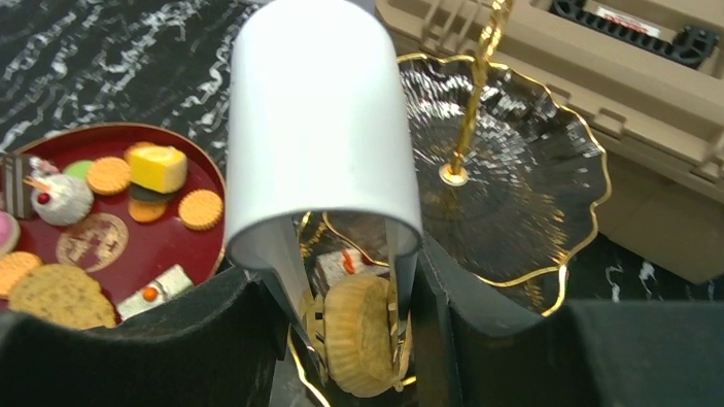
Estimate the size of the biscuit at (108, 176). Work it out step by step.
True size ≈ 4.6 cm
Edges: (87, 176), (130, 176)
Apparent size = 130 − 87 = 43 px
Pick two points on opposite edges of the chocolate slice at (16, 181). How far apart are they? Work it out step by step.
True size ≈ 6.9 cm
Edges: (16, 154), (18, 217)
Apparent size = √((18 − 16)² + (217 − 154)²) = 63 px
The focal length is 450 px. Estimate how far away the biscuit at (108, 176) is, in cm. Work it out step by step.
Depth = focal length × true size ÷ apparent size = 450 × 4.6 ÷ 43 = 48.1 cm
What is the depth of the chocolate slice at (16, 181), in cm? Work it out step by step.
Depth = focal length × true size ÷ apparent size = 450 × 6.9 ÷ 63 = 49.3 cm
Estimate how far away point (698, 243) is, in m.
0.436
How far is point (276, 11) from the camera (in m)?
0.102
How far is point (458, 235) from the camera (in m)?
0.236
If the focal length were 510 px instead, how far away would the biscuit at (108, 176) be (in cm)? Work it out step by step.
Depth = focal length × true size ÷ apparent size = 510 × 4.6 ÷ 43 = 54.6 cm
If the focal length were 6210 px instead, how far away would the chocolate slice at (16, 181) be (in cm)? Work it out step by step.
Depth = focal length × true size ÷ apparent size = 6210 × 6.9 ÷ 63 = 680.1 cm
